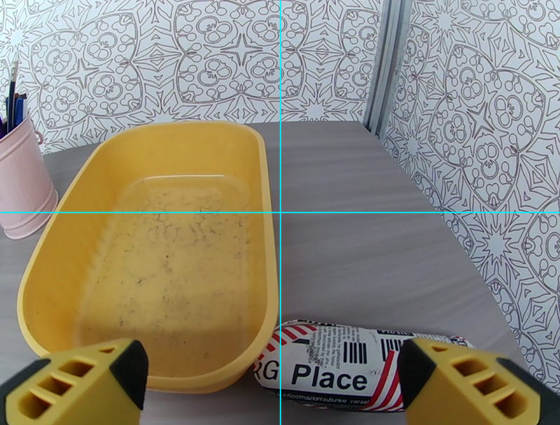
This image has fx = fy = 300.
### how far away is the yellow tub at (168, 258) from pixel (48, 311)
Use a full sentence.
The segment joining pixel (48, 311) and the yellow tub at (168, 258) has a length of 4.4 in.

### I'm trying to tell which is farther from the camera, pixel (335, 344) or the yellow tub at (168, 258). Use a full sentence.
For pixel (335, 344) versus the yellow tub at (168, 258), the deeper object is the yellow tub at (168, 258).

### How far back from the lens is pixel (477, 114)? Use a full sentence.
In camera coordinates, pixel (477, 114) has a depth of 10.8 in.

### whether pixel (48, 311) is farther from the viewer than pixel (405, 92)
Nope.

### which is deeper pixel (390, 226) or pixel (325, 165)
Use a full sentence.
Between pixel (325, 165) and pixel (390, 226), the one that lies farther from the camera is pixel (325, 165).

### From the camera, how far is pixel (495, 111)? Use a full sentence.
The camera's distance to pixel (495, 111) comes out to 9.7 in.

